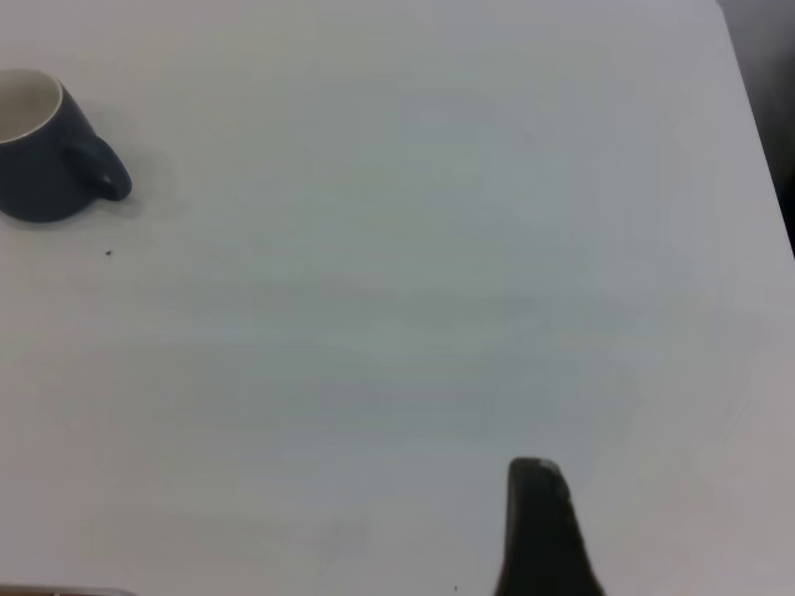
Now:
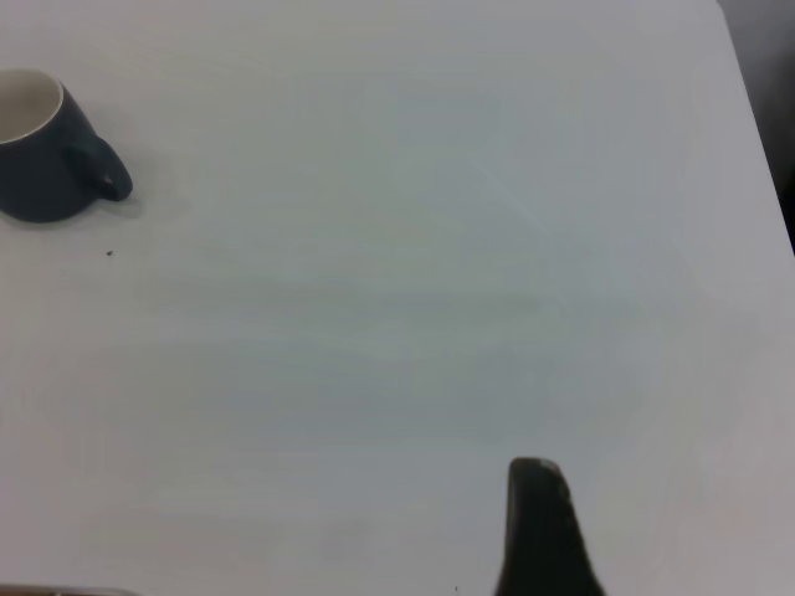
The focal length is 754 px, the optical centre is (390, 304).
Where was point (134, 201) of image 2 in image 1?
[134, 201]
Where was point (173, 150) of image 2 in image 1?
[172, 150]
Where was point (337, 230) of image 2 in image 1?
[336, 230]
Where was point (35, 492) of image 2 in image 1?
[34, 492]
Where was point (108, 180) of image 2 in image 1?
[107, 180]
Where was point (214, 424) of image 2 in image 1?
[213, 423]
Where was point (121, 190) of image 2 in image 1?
[120, 190]
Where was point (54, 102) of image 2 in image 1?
[53, 102]
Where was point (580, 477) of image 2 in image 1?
[579, 477]
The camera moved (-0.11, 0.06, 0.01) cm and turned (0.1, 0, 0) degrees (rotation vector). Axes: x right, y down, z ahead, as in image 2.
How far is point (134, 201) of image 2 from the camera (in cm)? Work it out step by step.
Same point in image 1: (134, 201)
Lens distortion: small
Corrected for the turn = (134, 201) rotated by (-0.1, 0, 0) degrees = (134, 202)
Disparity in y = 202 - 201 = 1 px, too small to triangulate
Depth: about 60.0 cm
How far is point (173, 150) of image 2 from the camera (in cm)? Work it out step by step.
Same point in image 1: (172, 150)
Lens distortion: small
Corrected for the turn = (172, 150) rotated by (-0.1, 0, 0) degrees = (172, 151)
Disparity in x = 172 - 173 = -1 px, too small to triangulate
Depth: about 62.8 cm
